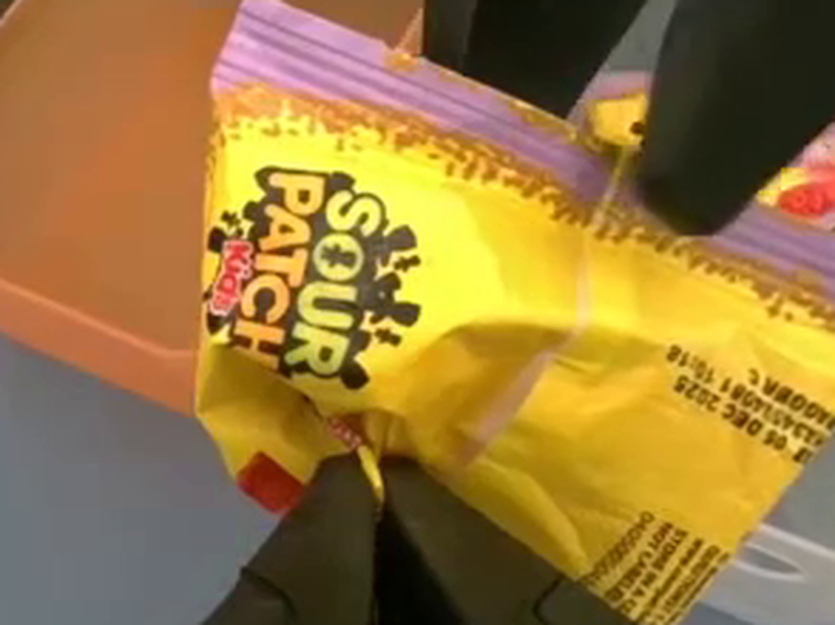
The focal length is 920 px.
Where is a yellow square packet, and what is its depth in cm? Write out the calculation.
Pixel: (467, 322)
Opposite edges: (207, 225), (797, 472)
Size in the image = √((797 - 207)² + (472 - 225)²) = 640 px
True size ≈ 6.8 cm
Depth = focal length · true size / size in the image = 920 · 6.8 / 640 = 9.8 cm
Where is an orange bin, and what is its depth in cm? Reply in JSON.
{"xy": [38, 186], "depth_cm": 33.3}
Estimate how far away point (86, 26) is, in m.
0.327
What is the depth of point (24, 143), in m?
0.317
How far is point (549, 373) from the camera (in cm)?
9.5
